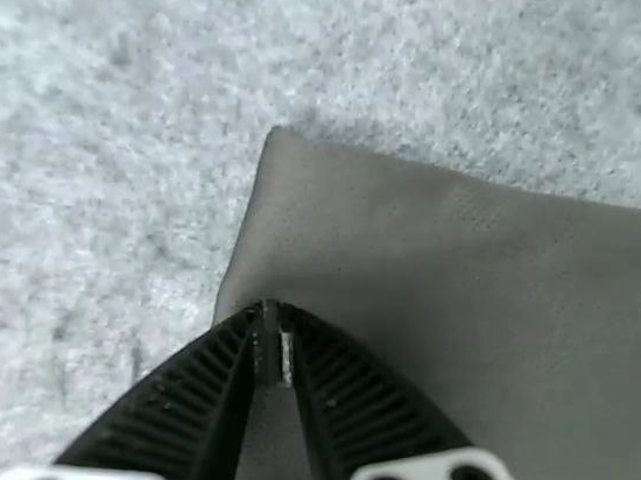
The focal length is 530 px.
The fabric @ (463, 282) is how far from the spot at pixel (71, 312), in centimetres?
8.6 cm.
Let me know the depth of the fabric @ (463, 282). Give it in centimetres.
12.1 cm.
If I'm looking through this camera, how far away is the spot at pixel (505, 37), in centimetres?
10.8 cm.
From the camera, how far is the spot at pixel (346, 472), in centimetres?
7.8 cm.
